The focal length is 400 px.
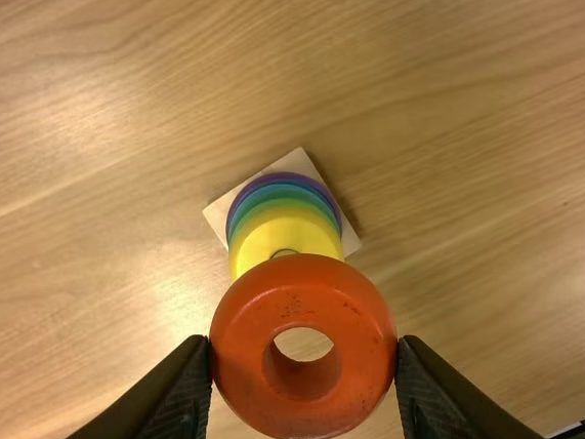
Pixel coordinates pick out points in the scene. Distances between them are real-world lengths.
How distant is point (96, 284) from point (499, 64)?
346 mm

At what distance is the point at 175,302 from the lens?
12.07 inches

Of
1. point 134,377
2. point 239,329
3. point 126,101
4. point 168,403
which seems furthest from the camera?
point 134,377

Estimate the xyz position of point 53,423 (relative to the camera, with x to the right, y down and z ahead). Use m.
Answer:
(-0.188, 0.160, 0.312)

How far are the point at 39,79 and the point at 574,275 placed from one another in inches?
17.08

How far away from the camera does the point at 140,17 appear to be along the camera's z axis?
11.22 inches

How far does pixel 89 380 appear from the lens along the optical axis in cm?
31.0

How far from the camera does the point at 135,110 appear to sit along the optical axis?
0.956 ft

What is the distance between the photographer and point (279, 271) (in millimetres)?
92

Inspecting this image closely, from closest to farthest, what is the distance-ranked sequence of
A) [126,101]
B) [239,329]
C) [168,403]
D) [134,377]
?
[168,403]
[239,329]
[126,101]
[134,377]

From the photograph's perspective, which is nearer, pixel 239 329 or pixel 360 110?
pixel 239 329

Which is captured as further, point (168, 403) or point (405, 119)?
point (405, 119)

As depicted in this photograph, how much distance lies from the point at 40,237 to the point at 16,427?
0.153m

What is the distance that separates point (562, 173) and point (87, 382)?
15.96 inches

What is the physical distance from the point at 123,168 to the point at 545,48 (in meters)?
0.328

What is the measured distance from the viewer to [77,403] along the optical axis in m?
0.311

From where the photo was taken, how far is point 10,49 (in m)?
0.284

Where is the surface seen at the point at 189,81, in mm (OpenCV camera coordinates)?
(-75, -99, 291)

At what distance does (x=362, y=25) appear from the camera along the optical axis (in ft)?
0.957

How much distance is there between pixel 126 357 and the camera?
30.9cm

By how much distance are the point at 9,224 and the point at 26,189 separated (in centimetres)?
2.9

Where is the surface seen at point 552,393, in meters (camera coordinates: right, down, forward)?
(0.217, 0.145, 0.326)
